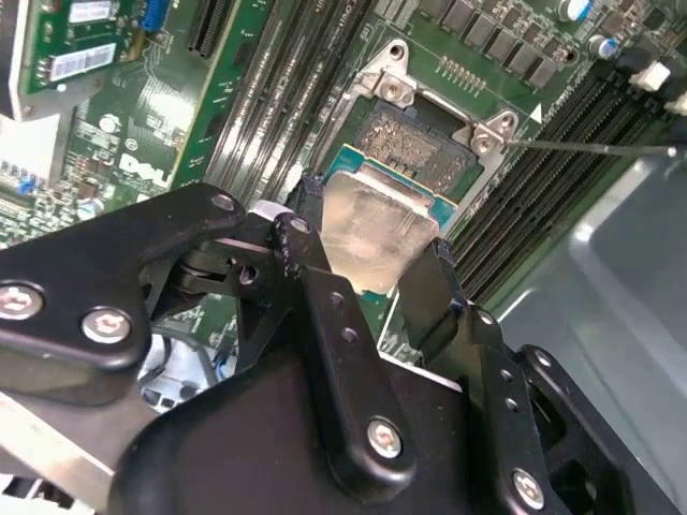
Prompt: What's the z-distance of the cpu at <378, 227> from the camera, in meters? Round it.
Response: 0.15 meters.

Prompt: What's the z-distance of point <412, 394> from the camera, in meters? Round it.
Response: 0.08 meters.

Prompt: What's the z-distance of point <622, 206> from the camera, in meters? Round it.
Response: 0.19 meters.

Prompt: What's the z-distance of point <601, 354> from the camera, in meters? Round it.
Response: 0.17 meters.

